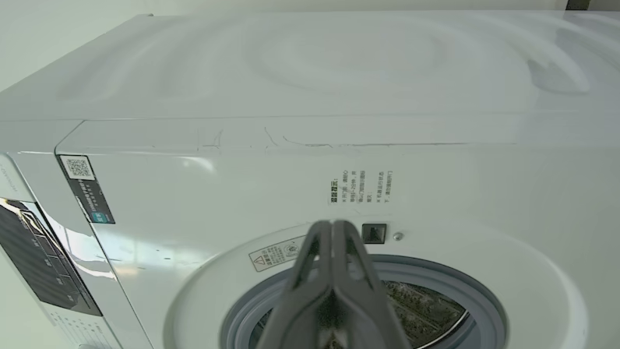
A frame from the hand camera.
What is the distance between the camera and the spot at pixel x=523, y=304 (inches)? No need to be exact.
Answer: 16in
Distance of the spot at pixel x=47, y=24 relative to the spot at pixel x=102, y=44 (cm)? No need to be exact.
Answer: 44cm
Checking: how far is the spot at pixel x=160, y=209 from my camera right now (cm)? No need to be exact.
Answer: 32cm
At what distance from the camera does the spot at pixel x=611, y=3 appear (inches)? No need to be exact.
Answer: 28in
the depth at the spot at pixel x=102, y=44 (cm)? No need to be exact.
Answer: 53cm
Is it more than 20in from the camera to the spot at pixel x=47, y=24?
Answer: yes
